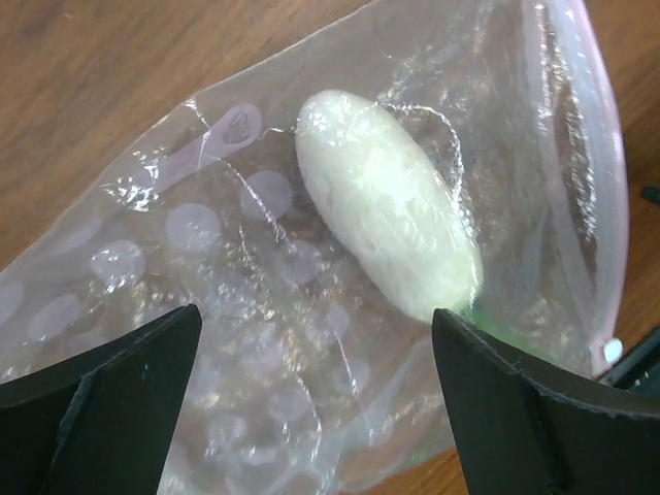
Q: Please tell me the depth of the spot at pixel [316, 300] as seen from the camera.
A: 22.6 cm.
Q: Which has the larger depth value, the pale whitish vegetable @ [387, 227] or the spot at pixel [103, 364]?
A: The pale whitish vegetable @ [387, 227].
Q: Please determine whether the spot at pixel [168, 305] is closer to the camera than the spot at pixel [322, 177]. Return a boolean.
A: False
